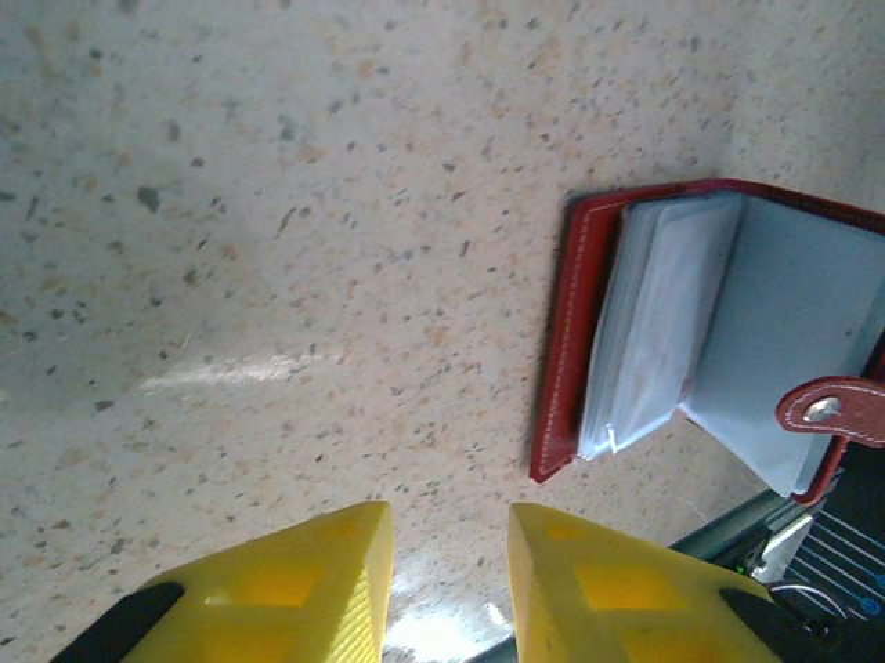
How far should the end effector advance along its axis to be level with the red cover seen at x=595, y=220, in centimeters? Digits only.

8.6

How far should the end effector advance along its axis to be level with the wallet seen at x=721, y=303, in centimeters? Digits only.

12.4

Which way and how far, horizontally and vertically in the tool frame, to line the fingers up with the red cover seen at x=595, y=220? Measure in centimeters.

right 4.1; up 3.1

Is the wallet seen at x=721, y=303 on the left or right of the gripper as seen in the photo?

right

